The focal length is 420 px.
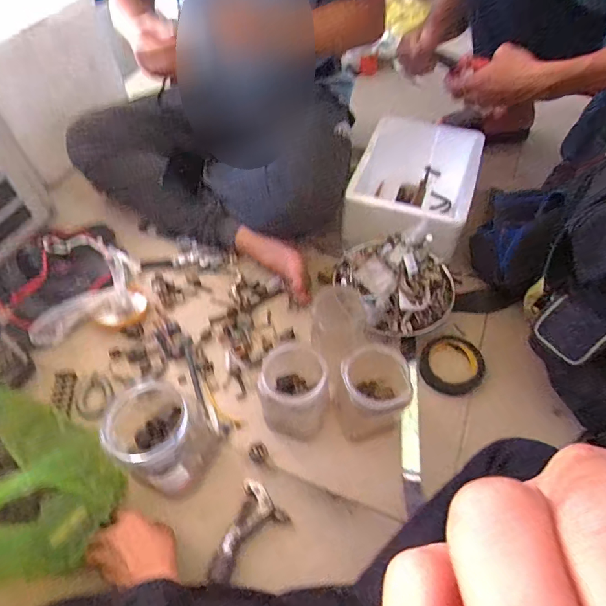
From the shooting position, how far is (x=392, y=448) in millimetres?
656

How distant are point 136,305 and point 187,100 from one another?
0.46 m

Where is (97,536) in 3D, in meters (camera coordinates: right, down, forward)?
(-0.259, 0.295, 0.535)

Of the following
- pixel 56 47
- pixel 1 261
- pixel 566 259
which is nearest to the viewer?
pixel 566 259

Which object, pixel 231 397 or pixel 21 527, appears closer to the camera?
pixel 21 527

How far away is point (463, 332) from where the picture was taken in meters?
0.79

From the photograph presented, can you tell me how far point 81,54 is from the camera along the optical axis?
3.455ft

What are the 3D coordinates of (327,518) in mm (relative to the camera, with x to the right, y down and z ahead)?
(35, 315, 618)

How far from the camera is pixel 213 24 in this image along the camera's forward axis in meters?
0.85

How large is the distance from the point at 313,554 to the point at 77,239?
729mm

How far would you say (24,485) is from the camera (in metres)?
0.44

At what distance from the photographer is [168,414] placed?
0.61 meters

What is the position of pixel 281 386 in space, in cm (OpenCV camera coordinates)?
(-3.4, 13.7, 69.5)

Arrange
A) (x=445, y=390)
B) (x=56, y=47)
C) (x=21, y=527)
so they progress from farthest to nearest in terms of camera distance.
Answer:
(x=56, y=47)
(x=445, y=390)
(x=21, y=527)

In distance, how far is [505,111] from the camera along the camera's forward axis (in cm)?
102.7

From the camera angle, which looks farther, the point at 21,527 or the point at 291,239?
the point at 291,239

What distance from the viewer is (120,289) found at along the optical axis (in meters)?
0.81

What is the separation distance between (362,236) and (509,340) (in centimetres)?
33.5

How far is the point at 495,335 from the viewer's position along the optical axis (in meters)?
0.75

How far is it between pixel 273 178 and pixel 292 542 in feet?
2.17

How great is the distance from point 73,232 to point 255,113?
1.482ft

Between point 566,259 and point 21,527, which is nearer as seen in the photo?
point 21,527

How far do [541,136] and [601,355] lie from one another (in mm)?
688
